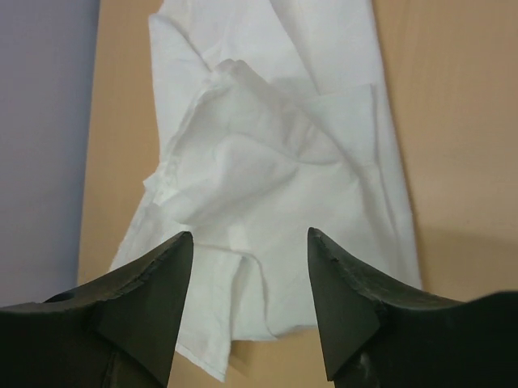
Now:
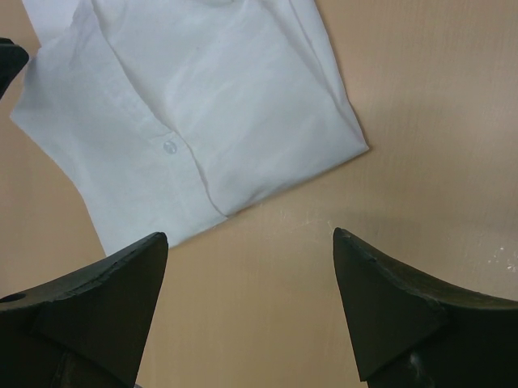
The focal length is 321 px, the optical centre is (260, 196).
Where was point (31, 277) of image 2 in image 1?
out of view
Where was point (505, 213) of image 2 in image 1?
out of view
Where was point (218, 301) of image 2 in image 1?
out of view
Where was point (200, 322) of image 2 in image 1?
out of view
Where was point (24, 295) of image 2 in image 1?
on the gripper
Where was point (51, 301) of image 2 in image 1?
on the gripper
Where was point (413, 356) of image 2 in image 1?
on the gripper
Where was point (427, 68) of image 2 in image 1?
out of view
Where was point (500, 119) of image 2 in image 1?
out of view
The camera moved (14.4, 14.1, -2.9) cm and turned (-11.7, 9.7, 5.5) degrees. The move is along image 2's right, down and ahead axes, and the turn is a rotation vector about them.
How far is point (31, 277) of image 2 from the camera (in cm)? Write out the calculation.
In image 1: out of view, so can't triangulate
Depth ≈ 47.7 cm
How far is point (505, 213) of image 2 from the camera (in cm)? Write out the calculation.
In image 1: out of view, so can't triangulate
Depth ≈ 17.7 cm
